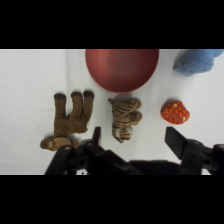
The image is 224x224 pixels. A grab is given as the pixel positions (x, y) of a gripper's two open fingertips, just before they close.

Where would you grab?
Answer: [[110, 120], [139, 120]]

